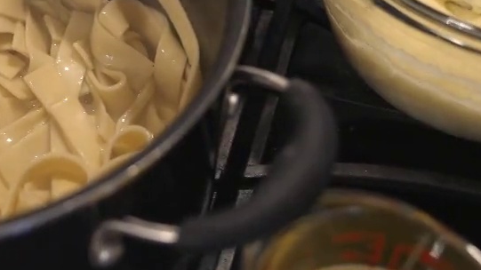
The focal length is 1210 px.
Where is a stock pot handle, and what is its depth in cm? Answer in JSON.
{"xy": [269, 194], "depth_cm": 41.9}
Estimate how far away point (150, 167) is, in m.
0.438
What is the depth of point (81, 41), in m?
0.656
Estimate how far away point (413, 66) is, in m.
0.556
